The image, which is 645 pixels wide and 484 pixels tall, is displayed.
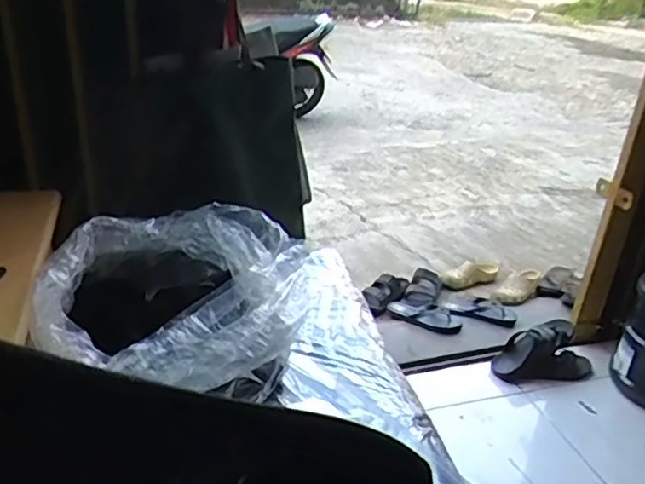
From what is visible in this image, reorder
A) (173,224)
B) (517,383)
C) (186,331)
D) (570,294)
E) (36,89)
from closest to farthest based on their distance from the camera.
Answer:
(186,331)
(173,224)
(36,89)
(517,383)
(570,294)

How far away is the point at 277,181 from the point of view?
1.270 m

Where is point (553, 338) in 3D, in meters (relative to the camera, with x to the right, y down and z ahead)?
(0.696, 0.291, 1.837)

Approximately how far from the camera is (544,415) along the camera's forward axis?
5.624ft

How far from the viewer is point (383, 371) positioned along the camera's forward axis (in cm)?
89.6

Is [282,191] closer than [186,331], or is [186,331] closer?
[186,331]

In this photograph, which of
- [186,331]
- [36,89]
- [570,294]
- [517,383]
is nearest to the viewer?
[186,331]

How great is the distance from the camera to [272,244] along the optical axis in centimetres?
85.5

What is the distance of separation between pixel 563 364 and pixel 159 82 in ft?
4.621

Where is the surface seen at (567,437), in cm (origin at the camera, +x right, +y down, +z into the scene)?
(64.8, 51.6, 160.9)

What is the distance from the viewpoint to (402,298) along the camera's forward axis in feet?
7.240

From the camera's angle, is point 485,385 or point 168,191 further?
point 485,385

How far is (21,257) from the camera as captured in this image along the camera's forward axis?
780 millimetres

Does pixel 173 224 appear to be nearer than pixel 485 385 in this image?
Yes

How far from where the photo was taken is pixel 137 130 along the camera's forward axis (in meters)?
1.196

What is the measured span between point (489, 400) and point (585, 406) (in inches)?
10.32

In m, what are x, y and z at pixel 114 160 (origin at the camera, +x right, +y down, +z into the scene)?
(-0.418, -0.163, 1.223)

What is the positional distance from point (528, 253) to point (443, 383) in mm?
1111

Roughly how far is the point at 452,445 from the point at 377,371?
2.691 ft

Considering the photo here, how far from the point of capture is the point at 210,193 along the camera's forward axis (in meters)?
1.242

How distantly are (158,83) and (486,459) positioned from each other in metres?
1.198

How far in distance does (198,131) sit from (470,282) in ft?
4.819

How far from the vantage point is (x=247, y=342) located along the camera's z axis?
71.2 cm
